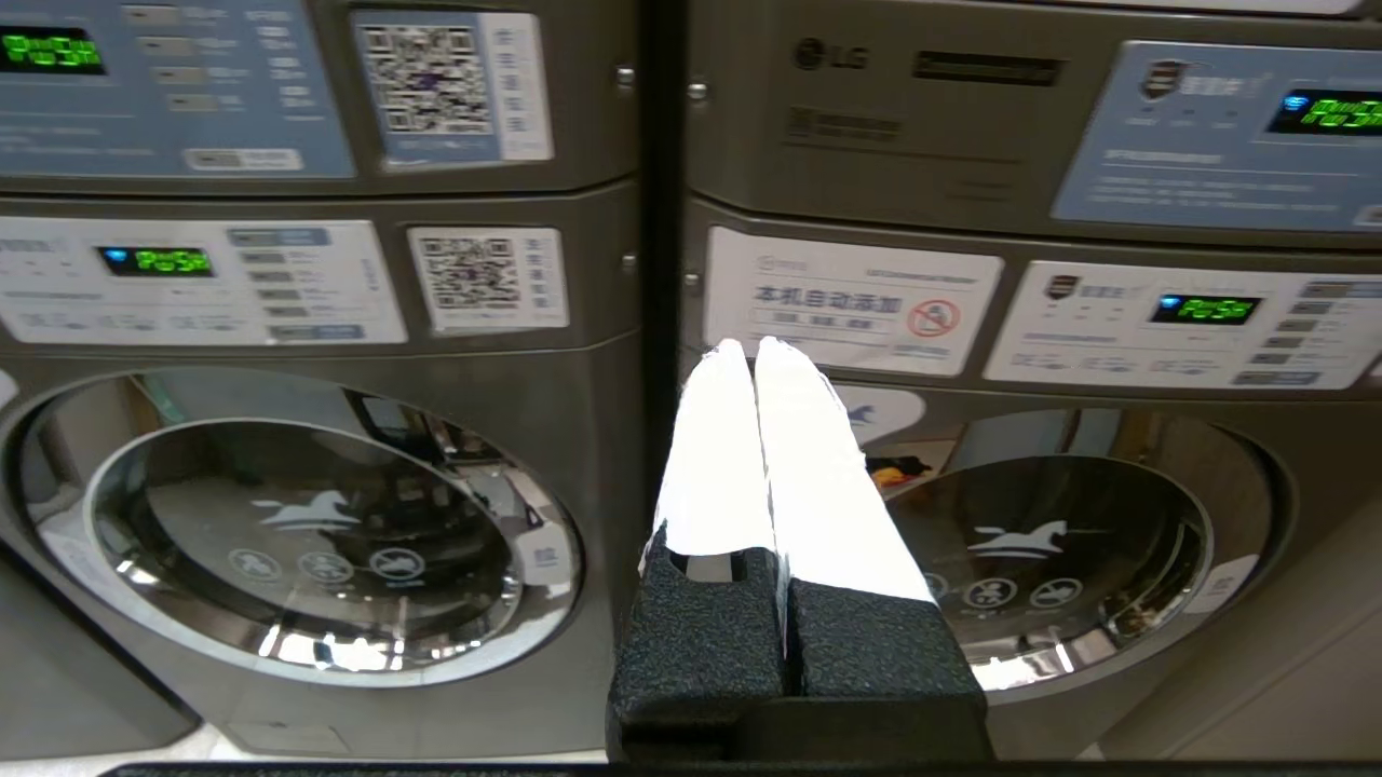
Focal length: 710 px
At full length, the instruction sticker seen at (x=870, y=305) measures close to 19.5 centimetres.
